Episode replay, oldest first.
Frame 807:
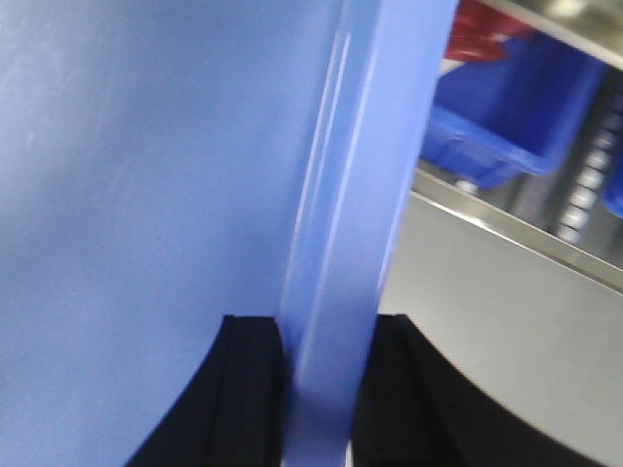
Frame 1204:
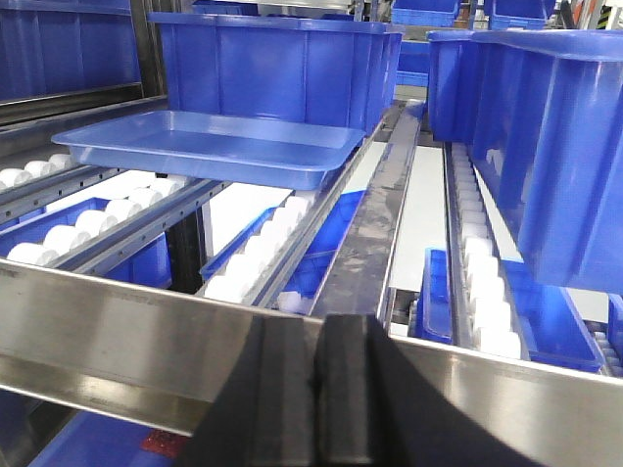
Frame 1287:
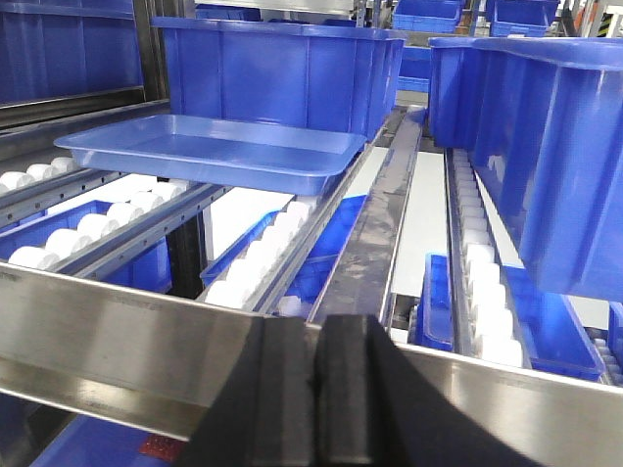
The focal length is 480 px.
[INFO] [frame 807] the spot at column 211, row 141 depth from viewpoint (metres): 0.165
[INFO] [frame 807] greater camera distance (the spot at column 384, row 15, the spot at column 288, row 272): spot at column 288, row 272
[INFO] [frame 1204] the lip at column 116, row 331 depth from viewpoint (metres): 0.285
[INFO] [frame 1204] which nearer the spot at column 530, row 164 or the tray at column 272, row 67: spot at column 530, row 164
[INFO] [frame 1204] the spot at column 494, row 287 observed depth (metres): 0.326
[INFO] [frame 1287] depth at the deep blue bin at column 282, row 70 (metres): 0.697
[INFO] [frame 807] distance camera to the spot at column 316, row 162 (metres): 0.160
